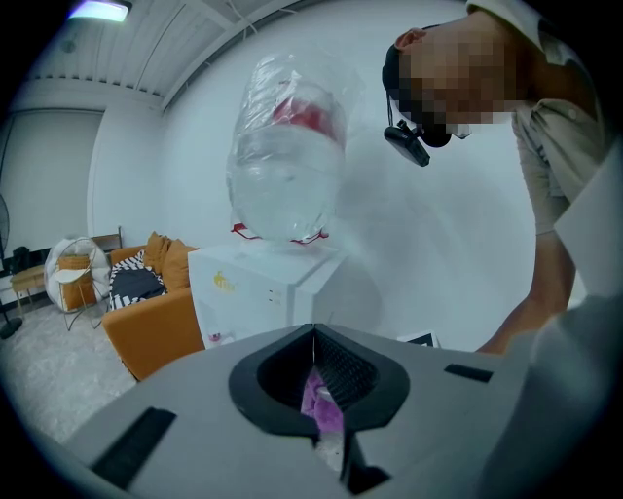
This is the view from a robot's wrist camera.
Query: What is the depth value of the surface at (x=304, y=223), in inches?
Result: around 10.9 in
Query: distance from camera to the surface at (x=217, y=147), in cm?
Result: around 72.5 cm
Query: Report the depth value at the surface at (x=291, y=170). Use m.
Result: around 0.215 m
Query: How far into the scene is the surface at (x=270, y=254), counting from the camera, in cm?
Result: around 26.5 cm
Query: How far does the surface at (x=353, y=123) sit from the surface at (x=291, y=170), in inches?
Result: around 17.0 in
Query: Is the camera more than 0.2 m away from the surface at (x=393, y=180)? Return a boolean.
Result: true
